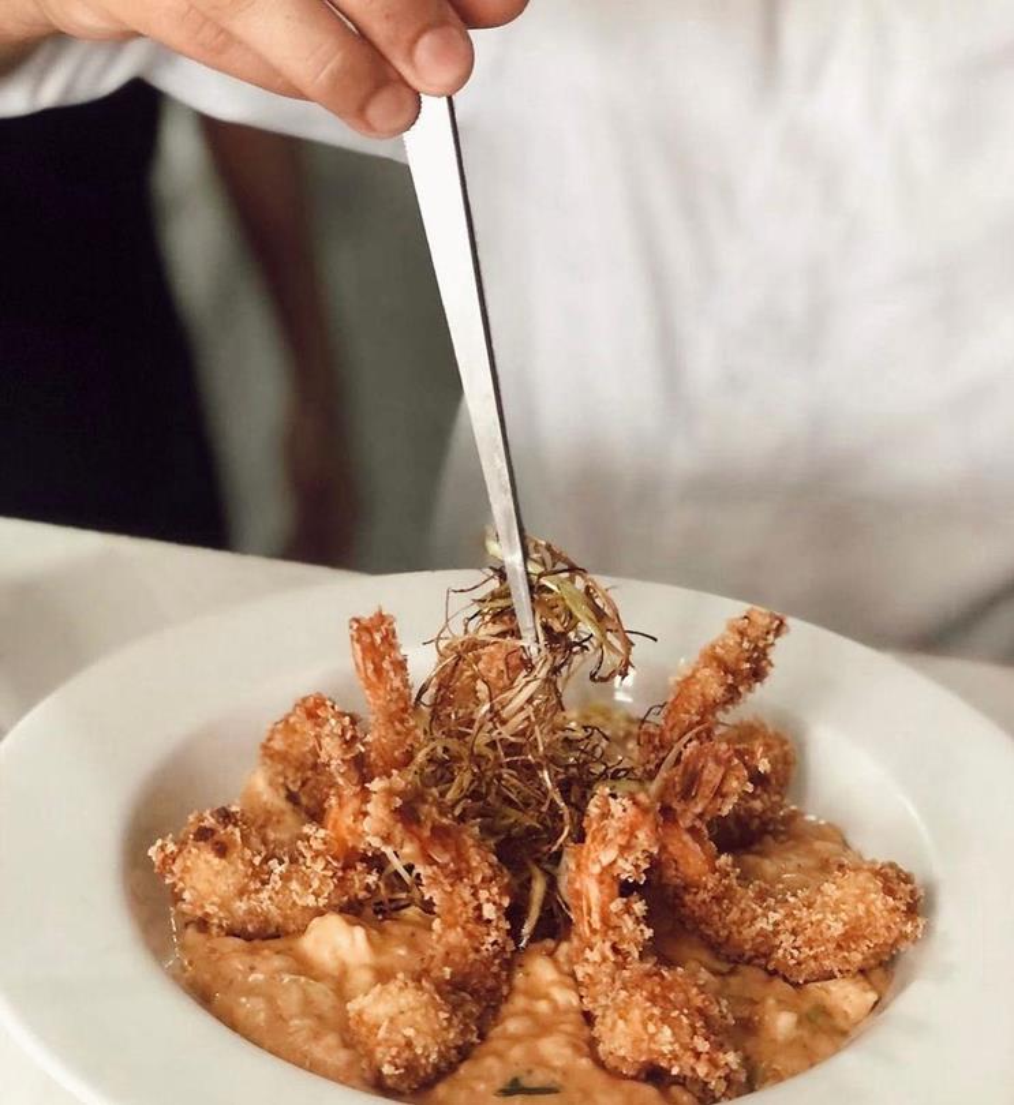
Q: is the breaded shrimp at (627, 963) thinner than 1.1 centimeters across
[1] Yes
[2] No
A: [2] No
Q: The creamy risotto at (534, 876): how wide?
[1] 9 centimeters
[2] 20 centimeters
[3] 6 centimeters
[4] 13 centimeters
A: [2] 20 centimeters
Q: How far is it from the creamy risotto at (534, 876) over to the breaded shrimp at (627, 963)?
[1] 5 centimeters
[2] 11 centimeters
[3] 1 centimeter
[4] 2 centimeters
A: [1] 5 centimeters
